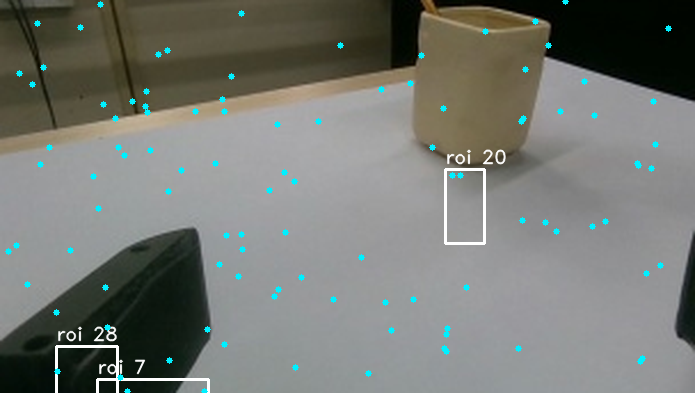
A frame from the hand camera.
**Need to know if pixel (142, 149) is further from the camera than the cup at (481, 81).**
yes

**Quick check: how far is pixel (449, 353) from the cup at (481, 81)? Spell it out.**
twenty-one centimetres

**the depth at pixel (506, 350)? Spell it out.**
twenty-three centimetres

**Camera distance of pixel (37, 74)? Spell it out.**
one hundred thirty-two centimetres

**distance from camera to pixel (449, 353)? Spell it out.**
twenty-three centimetres

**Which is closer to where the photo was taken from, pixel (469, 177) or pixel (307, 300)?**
pixel (307, 300)

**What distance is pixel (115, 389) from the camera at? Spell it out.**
six centimetres

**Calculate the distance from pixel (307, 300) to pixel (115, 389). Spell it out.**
twenty centimetres

